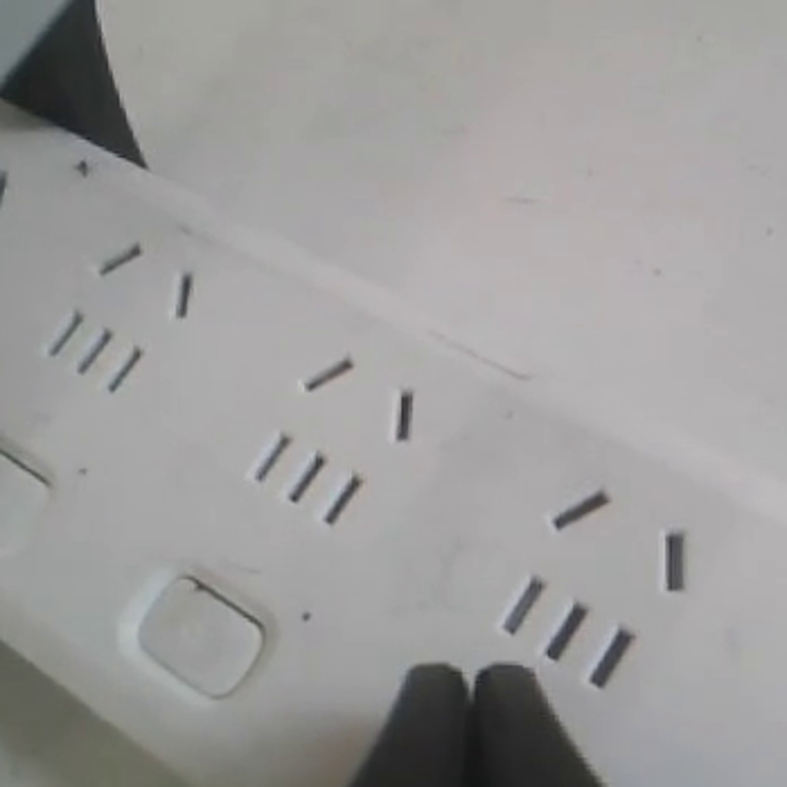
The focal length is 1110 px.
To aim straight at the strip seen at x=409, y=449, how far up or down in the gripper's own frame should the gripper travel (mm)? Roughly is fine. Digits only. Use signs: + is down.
-28
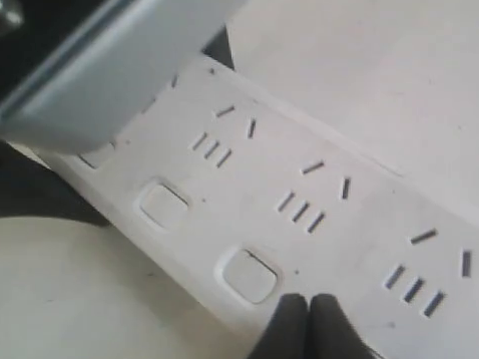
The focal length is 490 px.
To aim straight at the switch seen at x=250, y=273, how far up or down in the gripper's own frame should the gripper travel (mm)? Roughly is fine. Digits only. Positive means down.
-7
